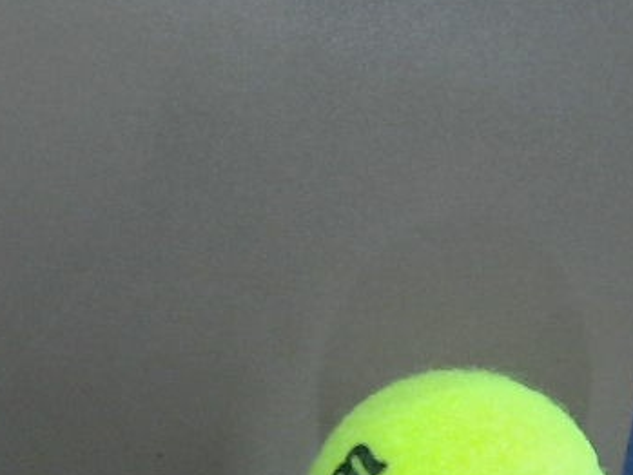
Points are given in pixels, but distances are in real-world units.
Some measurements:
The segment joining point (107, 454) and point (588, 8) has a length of 16.7 cm.
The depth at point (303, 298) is 21.5 cm.
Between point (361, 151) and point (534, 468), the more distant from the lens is point (361, 151).
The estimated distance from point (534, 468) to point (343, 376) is 7.0 cm.
